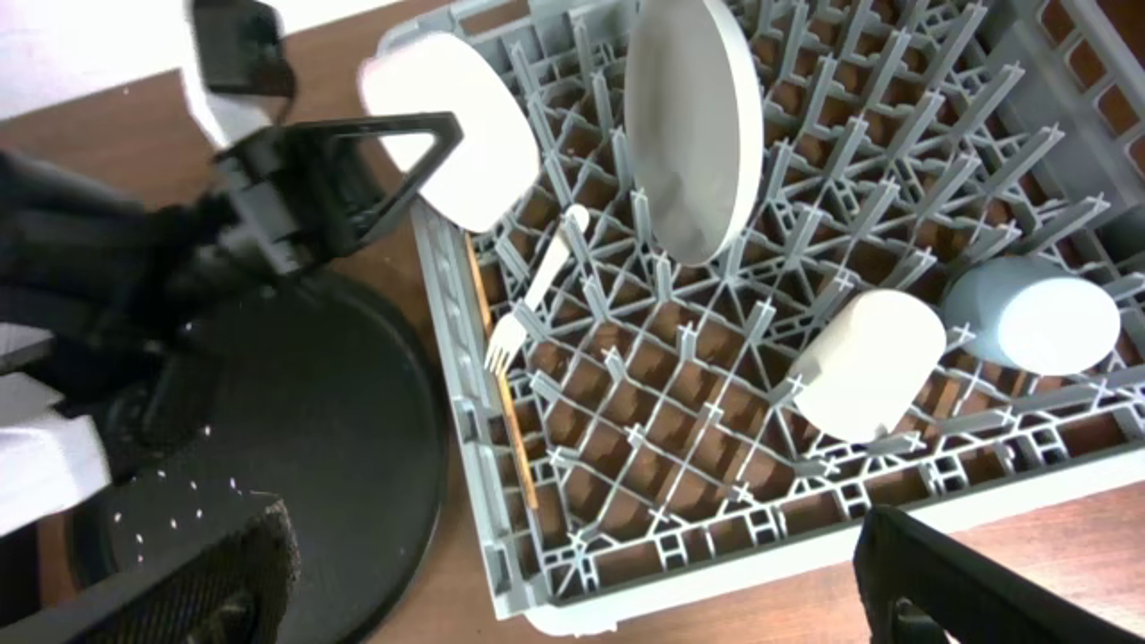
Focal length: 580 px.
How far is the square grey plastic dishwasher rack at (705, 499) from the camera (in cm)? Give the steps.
Real span ≈ 48.6 cm
Opposite edges: (438, 334), (1126, 207)
Span in pixels = √((1126 − 438)² + (334 − 207)²) = 700 px
Distance = focal length × real span / span in pixels = 580 × 48.6 / 700 = 40.3 cm
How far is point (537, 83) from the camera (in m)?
0.531
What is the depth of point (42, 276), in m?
0.238
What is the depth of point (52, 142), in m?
0.668
